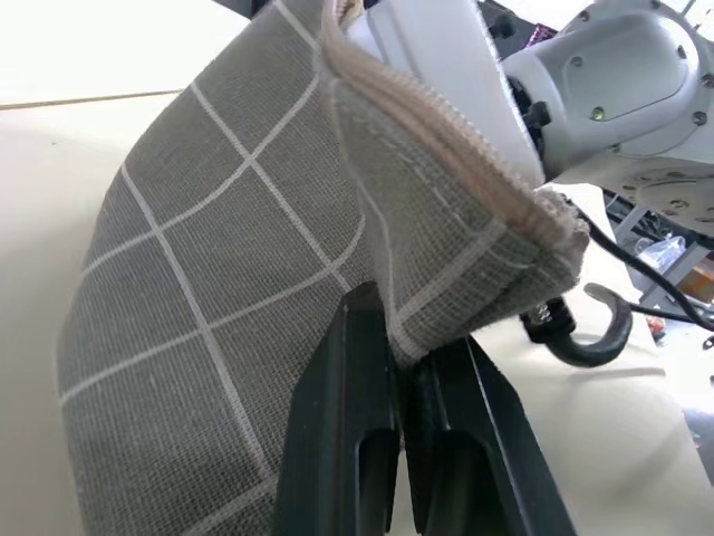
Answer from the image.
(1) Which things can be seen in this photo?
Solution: In view are a grey checked fabric item, black gripper fingers, a white robot arm, a dark cable and a pale table.
(2) Range to the spot at pixel <329, 173>? A rough figure will do.
Solution: It's about 110 millimetres away.
(3) From where the camera sits, does the grey plaid pouch located at <223, 279> lie nearer than the spot at pixel <428, 332>?
Solution: no
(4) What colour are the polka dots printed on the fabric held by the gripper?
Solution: The fabric has no polka dots; it has a pattern of pale crossing lines.
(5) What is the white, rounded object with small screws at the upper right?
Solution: It is part of a robot arm.
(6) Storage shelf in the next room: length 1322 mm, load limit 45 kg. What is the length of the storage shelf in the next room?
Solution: The storage shelf is 1322 mm long.
(7) As seen in the photo, which lies farther from the camera: the spot at pixel <474, 372> or the spot at pixel <694, 150>?
Solution: The spot at pixel <694, 150>, by depth.
